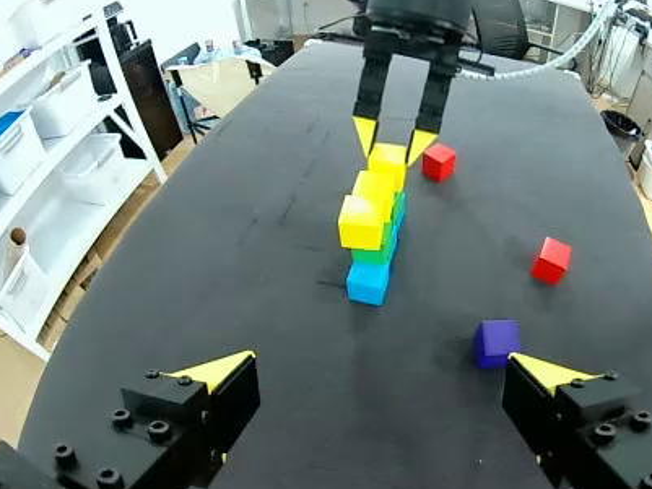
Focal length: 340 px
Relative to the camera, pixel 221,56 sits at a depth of 1864 millimetres.
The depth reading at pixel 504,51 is 1189 millimetres.
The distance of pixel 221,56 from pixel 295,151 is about 1859 millimetres.
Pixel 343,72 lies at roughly 635 millimetres from the camera.
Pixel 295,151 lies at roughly 468 millimetres from the camera.
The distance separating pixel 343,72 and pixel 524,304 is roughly 565 millimetres.
